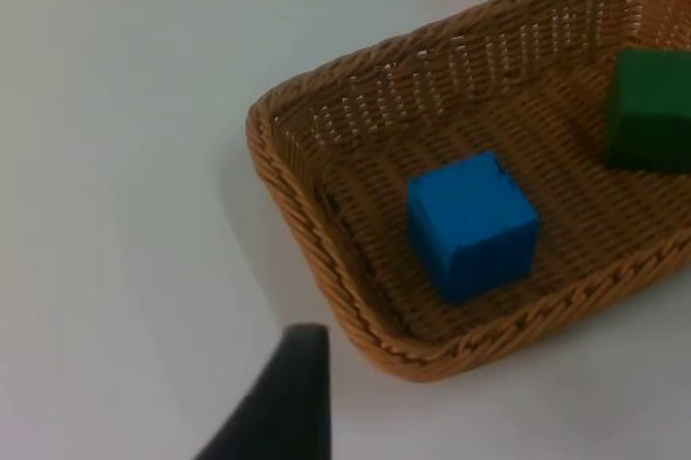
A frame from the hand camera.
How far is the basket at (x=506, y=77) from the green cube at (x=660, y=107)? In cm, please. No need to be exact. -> approximately 10cm
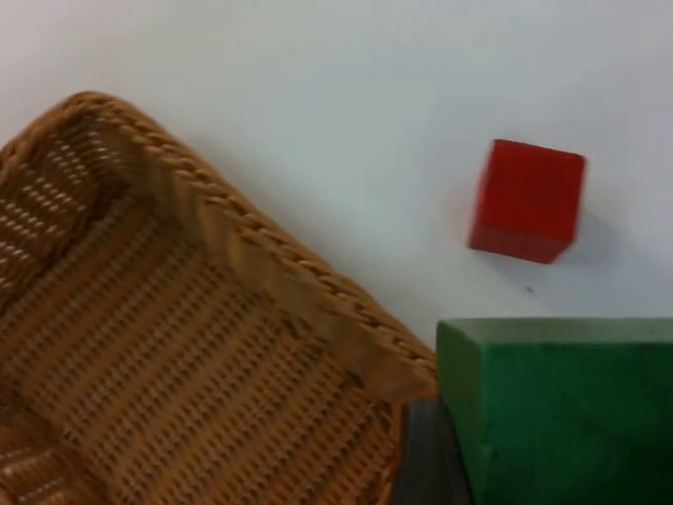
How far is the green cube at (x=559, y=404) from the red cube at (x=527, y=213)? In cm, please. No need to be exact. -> approximately 26cm
